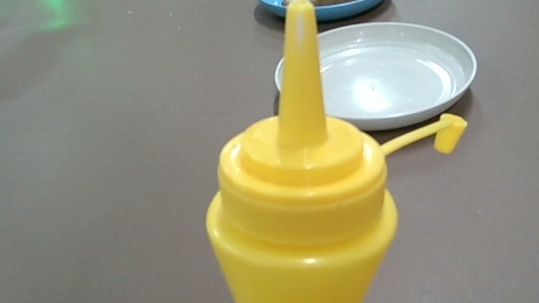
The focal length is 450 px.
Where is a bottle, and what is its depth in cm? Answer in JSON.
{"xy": [301, 215], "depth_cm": 8.7}
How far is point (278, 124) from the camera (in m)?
0.100
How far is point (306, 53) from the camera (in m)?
0.088
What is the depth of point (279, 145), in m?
0.093
